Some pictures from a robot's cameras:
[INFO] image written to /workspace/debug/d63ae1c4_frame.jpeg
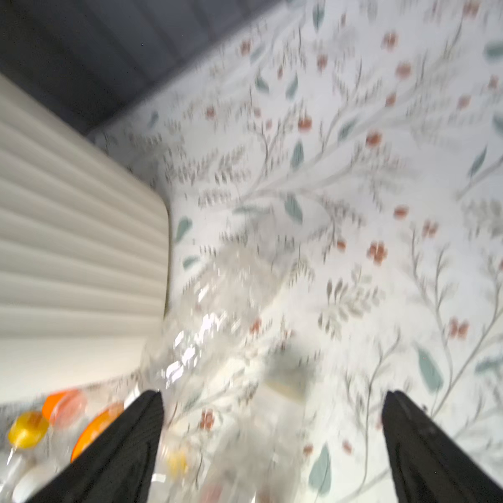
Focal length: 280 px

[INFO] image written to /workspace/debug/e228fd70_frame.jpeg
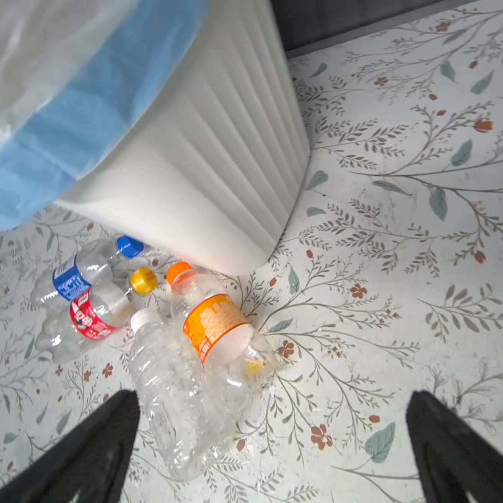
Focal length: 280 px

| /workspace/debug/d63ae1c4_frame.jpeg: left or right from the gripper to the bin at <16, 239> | left |
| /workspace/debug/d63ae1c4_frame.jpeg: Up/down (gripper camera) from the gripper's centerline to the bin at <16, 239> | up |
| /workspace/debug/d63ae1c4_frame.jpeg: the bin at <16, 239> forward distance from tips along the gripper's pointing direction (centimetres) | 8.8 |
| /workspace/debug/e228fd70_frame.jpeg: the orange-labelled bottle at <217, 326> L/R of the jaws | left |
